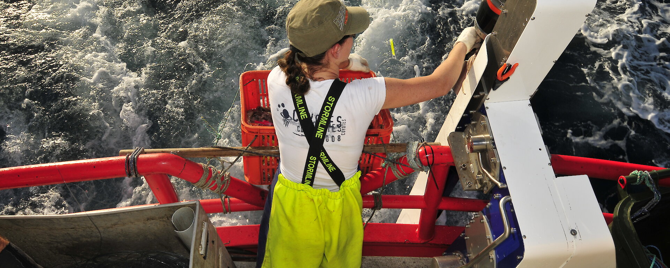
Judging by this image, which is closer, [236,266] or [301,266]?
[301,266]

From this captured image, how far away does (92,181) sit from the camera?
15.0 ft

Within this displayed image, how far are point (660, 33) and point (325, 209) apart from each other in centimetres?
626

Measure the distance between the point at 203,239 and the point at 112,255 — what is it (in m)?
0.77

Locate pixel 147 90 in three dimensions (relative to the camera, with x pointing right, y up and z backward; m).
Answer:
(-2.35, 0.54, -5.18)

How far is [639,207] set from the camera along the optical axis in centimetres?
240

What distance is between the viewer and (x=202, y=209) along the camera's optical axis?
204 centimetres

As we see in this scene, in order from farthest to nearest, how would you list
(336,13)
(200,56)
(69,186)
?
(200,56) → (69,186) → (336,13)

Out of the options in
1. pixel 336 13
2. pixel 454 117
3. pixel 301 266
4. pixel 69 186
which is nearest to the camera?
pixel 336 13

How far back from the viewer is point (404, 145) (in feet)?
8.22

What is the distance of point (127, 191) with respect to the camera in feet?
14.7

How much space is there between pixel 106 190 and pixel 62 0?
3.50 m

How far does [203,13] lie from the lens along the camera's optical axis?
19.6ft

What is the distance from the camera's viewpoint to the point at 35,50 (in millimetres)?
5602

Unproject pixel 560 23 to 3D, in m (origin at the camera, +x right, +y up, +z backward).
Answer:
(1.00, 0.49, -1.83)

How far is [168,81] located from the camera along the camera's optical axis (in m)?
5.27

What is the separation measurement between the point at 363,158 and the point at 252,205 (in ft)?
2.69

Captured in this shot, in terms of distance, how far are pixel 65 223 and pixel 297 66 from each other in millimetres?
1430

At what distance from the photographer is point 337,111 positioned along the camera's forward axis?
1868mm

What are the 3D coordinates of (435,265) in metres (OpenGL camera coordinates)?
(0.62, -0.81, -2.55)

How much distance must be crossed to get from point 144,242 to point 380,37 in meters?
4.31

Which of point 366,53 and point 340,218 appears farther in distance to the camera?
point 366,53

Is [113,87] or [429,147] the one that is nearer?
[429,147]
